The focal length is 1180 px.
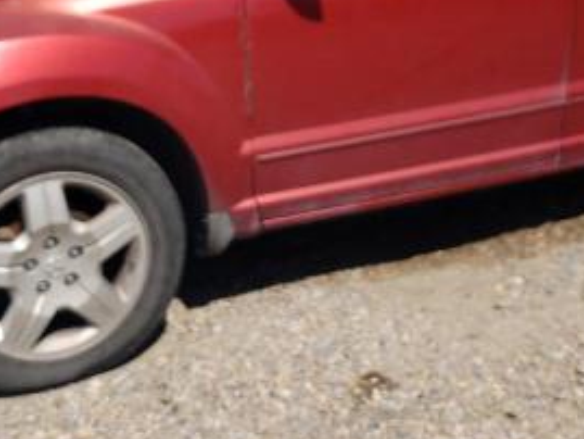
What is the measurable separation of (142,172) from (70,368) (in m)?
0.60

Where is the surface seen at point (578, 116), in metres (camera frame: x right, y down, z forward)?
(0.99, -0.36, 4.05)

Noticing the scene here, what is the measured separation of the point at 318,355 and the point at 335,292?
1.51 ft

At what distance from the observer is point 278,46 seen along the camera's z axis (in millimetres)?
3427

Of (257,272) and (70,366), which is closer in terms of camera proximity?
(70,366)

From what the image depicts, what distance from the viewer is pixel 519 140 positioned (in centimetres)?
397

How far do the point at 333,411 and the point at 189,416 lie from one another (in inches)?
15.5

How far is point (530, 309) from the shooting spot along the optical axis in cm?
388

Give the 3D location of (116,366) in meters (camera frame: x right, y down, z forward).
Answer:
(-0.52, 0.43, 3.51)

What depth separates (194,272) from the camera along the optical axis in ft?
13.8

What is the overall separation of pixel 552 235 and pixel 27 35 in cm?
224

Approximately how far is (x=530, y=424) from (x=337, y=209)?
36.4 inches

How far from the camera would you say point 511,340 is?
3.67 m

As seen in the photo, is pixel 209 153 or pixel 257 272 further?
pixel 257 272

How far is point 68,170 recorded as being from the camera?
3.20 meters

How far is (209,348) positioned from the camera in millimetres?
3652

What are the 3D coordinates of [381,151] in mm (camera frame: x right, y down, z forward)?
(282, -217, 3716)

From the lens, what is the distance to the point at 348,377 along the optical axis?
11.4 ft

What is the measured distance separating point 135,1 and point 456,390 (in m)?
1.42

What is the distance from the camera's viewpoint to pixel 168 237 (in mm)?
3404

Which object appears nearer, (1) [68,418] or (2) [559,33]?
(1) [68,418]
